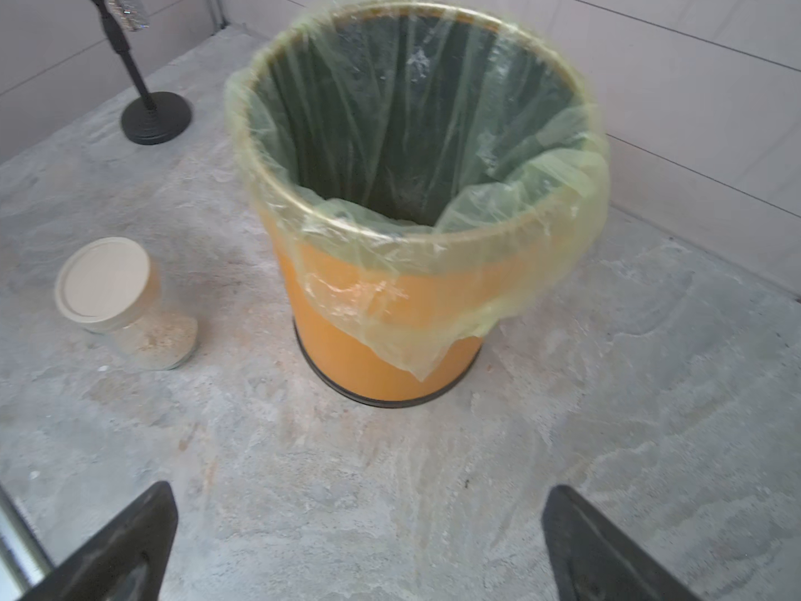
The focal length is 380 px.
* **the oatmeal grasp width:** 3.0 in
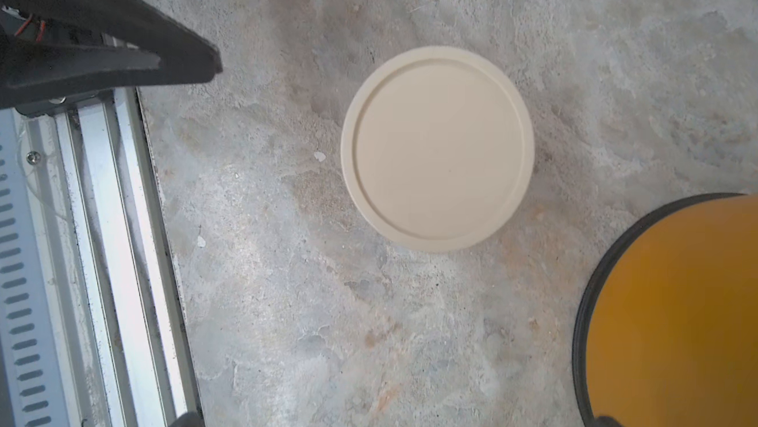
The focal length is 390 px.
* **the flat cream lid grasp width:** 3.2 in
